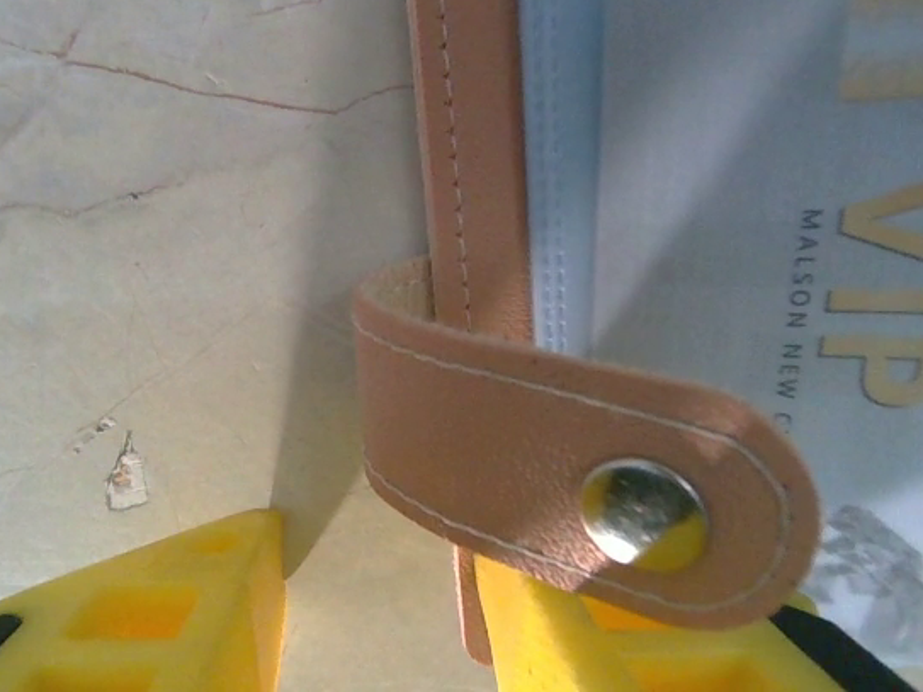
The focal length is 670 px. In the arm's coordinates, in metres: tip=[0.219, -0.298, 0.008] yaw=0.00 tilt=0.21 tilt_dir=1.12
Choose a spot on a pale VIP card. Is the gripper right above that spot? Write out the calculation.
Pale VIP card: pixel (849, 303)
Where the gripper would land: (385, 538)
Error right in the image ≈ 0.051 m
Error up in the image ≈ 0.037 m
Image right, in the arm's axes = (cos(yaw), sin(yaw)) = (cos(0.00), sin(0.00)) = (1.000, 0.000)
Image up, in the arm's axes = (-sin(yaw), cos(yaw)) = (0.000, 1.000)
Move = error right × image right + error up × image up = 0.051 × (1.000, 0.000) + 0.037 × (0.000, 1.000) = (0.051, 0.037) m
Goal = tip + move = (0.219, -0.298) + (0.051, 0.037) = (0.270, -0.261) m
Distance to move = √(0.051² + 0.037²) = 0.063 m
Lined up (within 0.02 m)? 0.063 ≥ 0.02, so no
